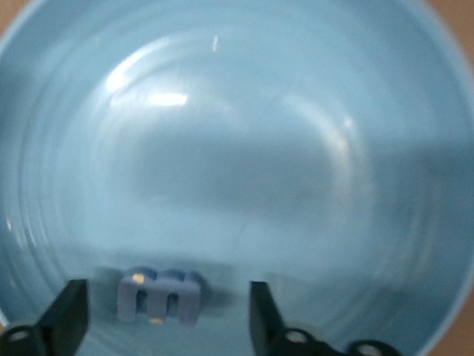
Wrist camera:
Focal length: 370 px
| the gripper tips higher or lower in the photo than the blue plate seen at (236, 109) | Lower. |
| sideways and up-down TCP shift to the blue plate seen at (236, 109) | Right 0.029 m / up 0.087 m. |
